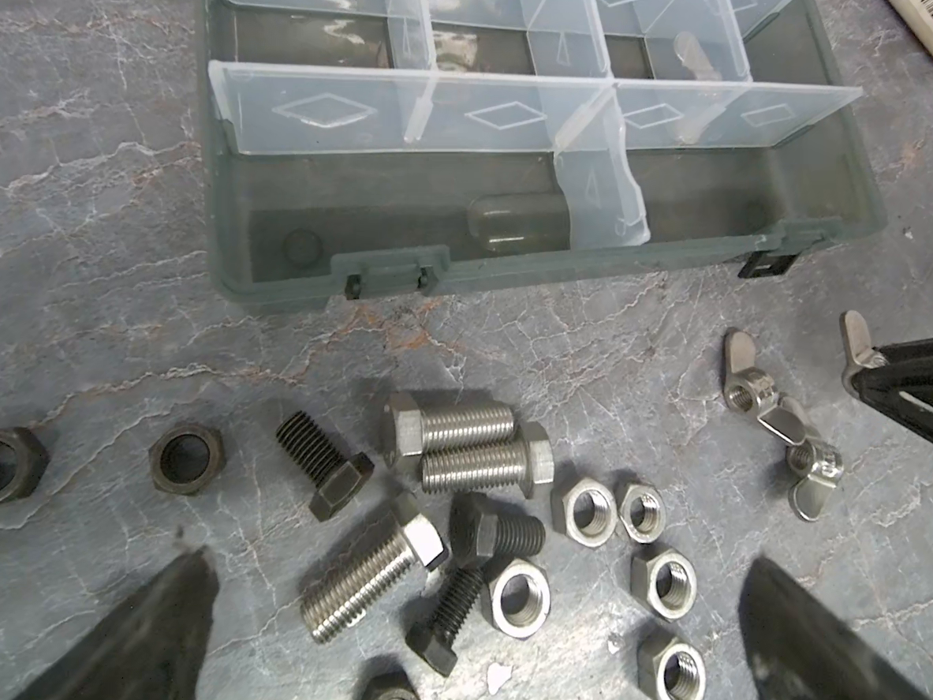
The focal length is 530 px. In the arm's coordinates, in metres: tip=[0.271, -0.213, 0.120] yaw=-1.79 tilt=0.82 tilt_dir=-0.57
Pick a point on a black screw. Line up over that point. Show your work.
Black screw: at (339, 476)
Going straight down, the gripper lands at: (368, 511)
Gap right in the image ≈ -0.014 m
Gap up in the image ≈ 0.013 m
Image right, in the arm's axes = (cos(yaw), sin(yaw)) = (cos(-1.79), sin(-1.79)) = (-0.217, -0.976)
Image up, in the arm's axes = (-sin(yaw), cos(yaw)) = (0.976, -0.217)
Move = gap right · image right + gap up · image up = -0.014 · (-0.217, -0.976) + 0.013 · (0.976, -0.217) = (0.016, 0.011) m
Goal = tip + move = (0.271, -0.213) + (0.016, 0.011) = (0.287, -0.202) m
Length of the move = √(0.016² + 0.011²) = 0.019 m
Lined up before moving (within 0.02 m)? 0.019 < 0.02, so yes
